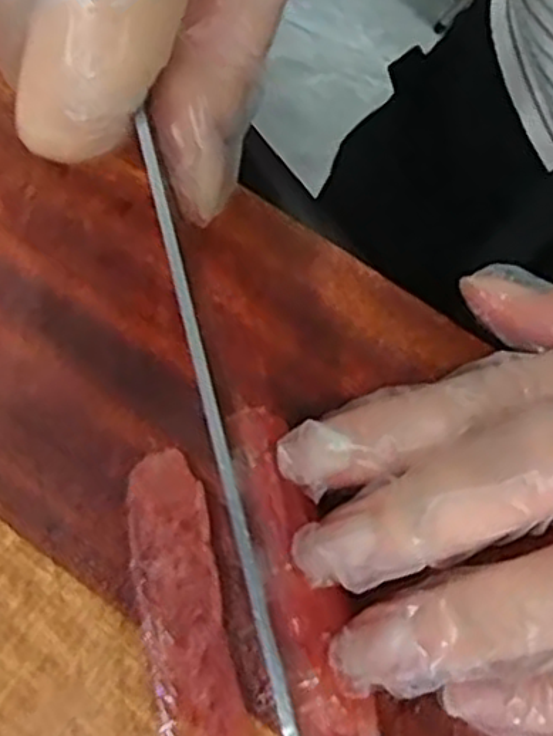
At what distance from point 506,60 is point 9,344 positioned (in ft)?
0.856

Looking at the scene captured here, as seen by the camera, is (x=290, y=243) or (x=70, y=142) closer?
(x=70, y=142)

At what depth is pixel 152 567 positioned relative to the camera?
18.0 cm

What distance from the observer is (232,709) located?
6.80 inches

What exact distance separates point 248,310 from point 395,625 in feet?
0.260

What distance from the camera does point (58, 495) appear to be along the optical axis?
191mm

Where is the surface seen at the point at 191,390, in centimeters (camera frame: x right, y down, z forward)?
(-1.8, 0.5, 19.8)

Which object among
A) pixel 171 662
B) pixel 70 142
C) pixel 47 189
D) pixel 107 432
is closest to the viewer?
pixel 70 142

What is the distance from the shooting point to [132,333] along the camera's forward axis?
204 millimetres

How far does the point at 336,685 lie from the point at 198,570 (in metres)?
0.036

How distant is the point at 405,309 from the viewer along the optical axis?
0.207 m

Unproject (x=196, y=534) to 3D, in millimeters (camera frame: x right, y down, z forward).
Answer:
(-16, 33, 183)

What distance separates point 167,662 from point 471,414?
74 mm

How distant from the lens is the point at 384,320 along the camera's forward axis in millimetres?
206

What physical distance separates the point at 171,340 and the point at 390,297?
2.03 inches

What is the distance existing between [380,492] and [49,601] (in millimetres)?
69

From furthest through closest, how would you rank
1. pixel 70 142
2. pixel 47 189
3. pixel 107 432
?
pixel 47 189, pixel 107 432, pixel 70 142

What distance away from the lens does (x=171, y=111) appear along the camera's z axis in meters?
0.160

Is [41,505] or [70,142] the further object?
[41,505]

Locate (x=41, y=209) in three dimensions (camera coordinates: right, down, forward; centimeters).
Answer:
(-5.6, -3.8, 21.6)

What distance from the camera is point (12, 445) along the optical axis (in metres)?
0.195

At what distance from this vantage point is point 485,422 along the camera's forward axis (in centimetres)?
16.6

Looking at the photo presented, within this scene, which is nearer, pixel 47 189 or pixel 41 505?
pixel 41 505
